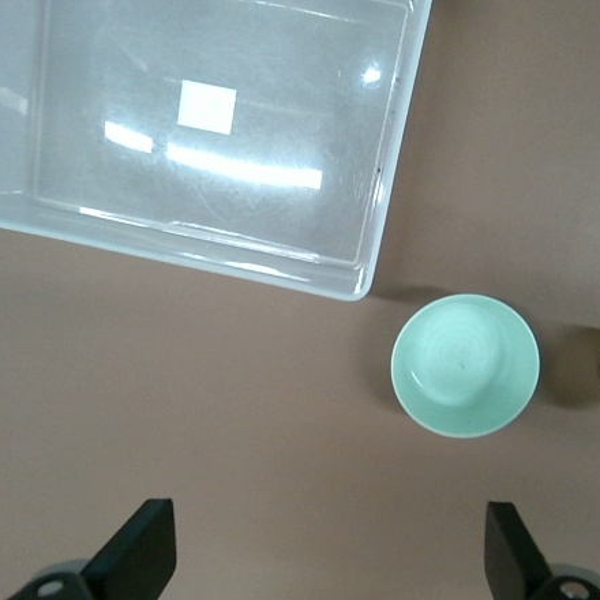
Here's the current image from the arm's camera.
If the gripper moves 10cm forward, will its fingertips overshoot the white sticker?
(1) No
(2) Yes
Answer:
1
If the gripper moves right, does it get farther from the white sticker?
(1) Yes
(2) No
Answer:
1
